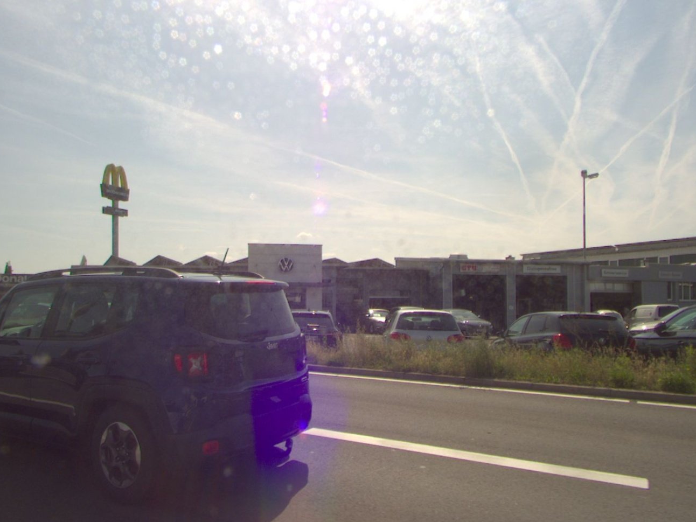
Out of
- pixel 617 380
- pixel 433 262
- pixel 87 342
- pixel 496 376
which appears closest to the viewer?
pixel 87 342

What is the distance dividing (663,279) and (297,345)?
42.8 metres

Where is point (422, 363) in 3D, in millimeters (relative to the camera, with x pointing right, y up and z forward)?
(1256, -1687, 9094)

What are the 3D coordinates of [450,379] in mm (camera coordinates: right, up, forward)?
(1604, -1813, 8499)

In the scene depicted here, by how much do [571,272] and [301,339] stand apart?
35232 mm

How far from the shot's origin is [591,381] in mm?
7872

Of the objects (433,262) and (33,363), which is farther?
(433,262)

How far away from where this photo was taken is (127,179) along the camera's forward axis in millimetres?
49256

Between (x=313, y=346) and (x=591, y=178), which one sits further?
(x=591, y=178)

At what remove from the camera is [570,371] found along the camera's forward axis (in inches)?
321

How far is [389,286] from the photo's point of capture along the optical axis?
36480 millimetres

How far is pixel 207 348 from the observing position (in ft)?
11.1

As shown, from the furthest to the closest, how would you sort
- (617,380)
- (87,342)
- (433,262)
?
(433,262), (617,380), (87,342)

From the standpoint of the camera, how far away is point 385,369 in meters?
9.18

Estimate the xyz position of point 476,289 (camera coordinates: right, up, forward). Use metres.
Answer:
(10.85, -2.35, 46.06)

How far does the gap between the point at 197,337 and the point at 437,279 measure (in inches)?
1256

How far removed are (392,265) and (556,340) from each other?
1091 inches

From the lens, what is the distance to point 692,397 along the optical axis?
281 inches

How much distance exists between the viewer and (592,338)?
8.68m

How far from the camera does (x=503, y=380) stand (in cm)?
820

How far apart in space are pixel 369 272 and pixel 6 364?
32274mm

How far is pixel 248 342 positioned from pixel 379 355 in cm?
631
